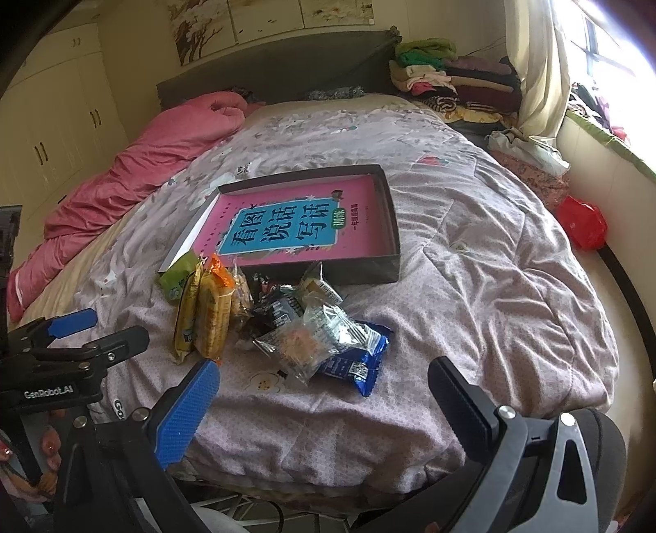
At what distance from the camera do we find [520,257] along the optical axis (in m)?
0.27

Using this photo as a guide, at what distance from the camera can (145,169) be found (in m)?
0.60

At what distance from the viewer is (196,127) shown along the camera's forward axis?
684mm

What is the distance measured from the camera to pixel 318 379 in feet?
0.68

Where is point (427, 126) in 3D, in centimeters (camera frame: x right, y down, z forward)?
(35.4, -55.7, 69.5)

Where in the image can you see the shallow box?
(386, 197)

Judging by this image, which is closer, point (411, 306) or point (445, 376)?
point (445, 376)

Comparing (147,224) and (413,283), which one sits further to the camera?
(147,224)

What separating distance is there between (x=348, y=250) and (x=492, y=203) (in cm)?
25.3

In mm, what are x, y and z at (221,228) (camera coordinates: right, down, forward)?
(-168, -95, 375)

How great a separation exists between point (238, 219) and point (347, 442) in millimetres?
350

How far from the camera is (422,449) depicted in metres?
0.15

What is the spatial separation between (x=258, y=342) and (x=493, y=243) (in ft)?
1.03

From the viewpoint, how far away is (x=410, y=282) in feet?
0.81

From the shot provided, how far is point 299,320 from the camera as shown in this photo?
19.2cm

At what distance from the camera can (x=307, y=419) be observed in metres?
0.18

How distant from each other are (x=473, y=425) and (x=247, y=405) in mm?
183

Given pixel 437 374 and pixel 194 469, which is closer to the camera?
pixel 437 374
